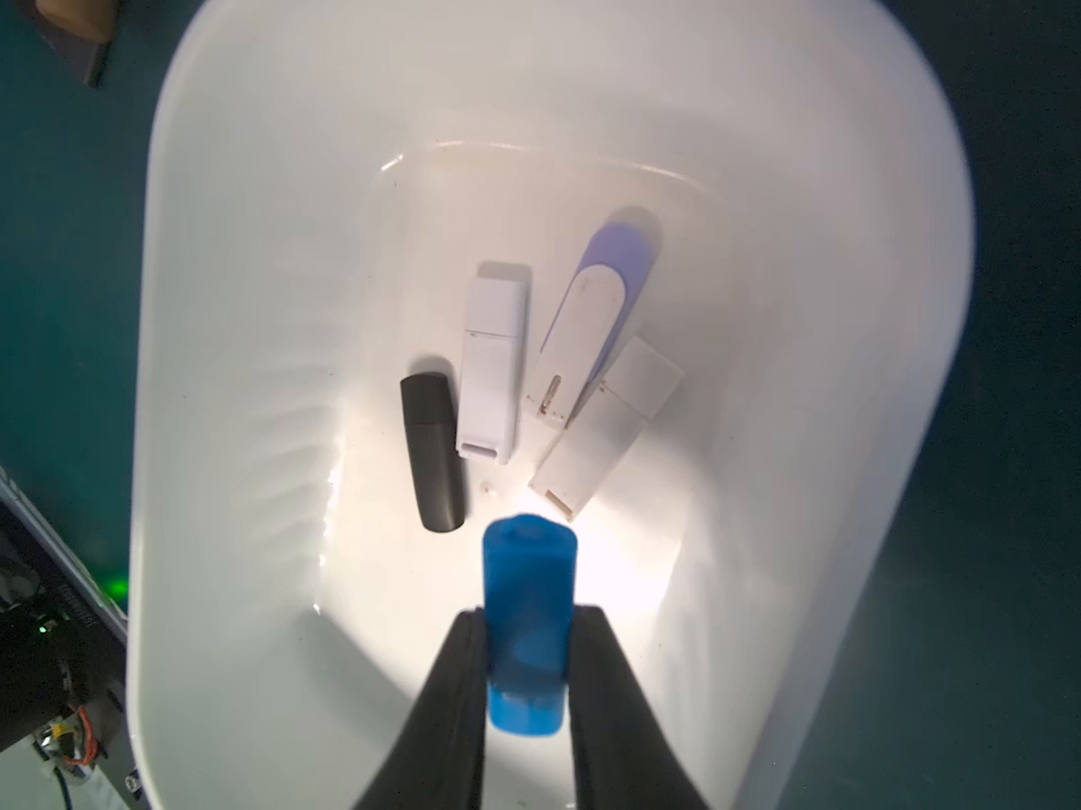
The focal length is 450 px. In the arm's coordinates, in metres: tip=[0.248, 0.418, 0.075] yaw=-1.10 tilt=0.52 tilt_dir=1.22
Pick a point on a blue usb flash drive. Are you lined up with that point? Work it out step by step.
Blue usb flash drive: at (529, 596)
Going straight down, the gripper lands at: (512, 647)
Gap right in the picture ≈ 0.006 m
Gap up in the picture ≈ 0.017 m
Picture right, in the arm's axes = (cos(yaw), sin(yaw)) = (cos(-1.10), sin(-1.10)) = (0.454, -0.891)
Picture up, in the arm's axes = (-sin(yaw), cos(yaw)) = (0.891, 0.454)
Move = gap right · picture right + gap up · picture up = 0.006 · (0.454, -0.891) + 0.017 · (0.891, 0.454) = (0.018, 0.002) m
New position = tip + move = (0.248, 0.418) + (0.018, 0.002) = (0.266, 0.420) m
Length of the move = √(0.018² + 0.002²) = 0.018 m
Lined up (within 0.02 m)? 0.018 < 0.02, so yes
